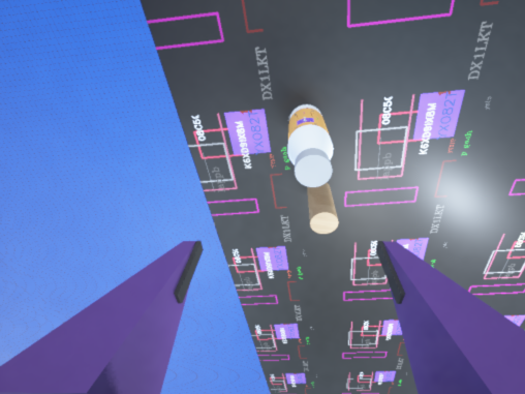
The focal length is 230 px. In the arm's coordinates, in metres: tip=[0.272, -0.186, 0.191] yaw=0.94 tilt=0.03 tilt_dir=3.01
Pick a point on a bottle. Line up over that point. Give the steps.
Bottle: at (309, 146)
Where the gripper would land: (292, 108)
Offset right in the image ≈ 0.015 m
Offset up in the image ≈ -0.003 m
Image right, in the arm's axes = (cos(yaw), sin(yaw)) = (cos(0.94), sin(0.94)) = (0.590, 0.808)
Image up, in the arm's axes = (-sin(yaw), cos(yaw)) = (-0.808, 0.590)
Move = offset right * image right + offset up * image up = 0.015 * (0.590, 0.808) + (-0.003) * (-0.808, 0.590) = (0.011, 0.010) m
Goal = tip + move = (0.272, -0.186) + (0.011, 0.010) = (0.283, -0.176) m
Length of the move = sqrt(0.011^2 + 0.010^2) = 0.015 m
Lined up before the move (within 0.02 m)? 0.015 < 0.02, so yes
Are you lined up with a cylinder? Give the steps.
Cylinder: at (321, 209)
Where the gripper would land: (292, 108)
Offset right in the image ≈ 0.037 m
Offset up in the image ≈ -0.107 m
Image right, in the arm's axes = (cos(yaw), sin(yaw)) = (cos(0.94), sin(0.94)) = (0.590, 0.808)
Image up, in the arm's axes = (-sin(yaw), cos(yaw)) = (-0.808, 0.590)
Move = offset right * image right + offset up * image up = 0.037 * (0.590, 0.808) + (-0.107) * (-0.808, 0.590) = (0.108, -0.033) m
Goal = tip + move = (0.272, -0.186) + (0.108, -0.033) = (0.380, -0.219) m
Length of the move = sqrt(0.108^2 + (-0.033)^2) = 0.113 m
Lined up (within 0.02 m)? 0.113 >= 0.02, so no
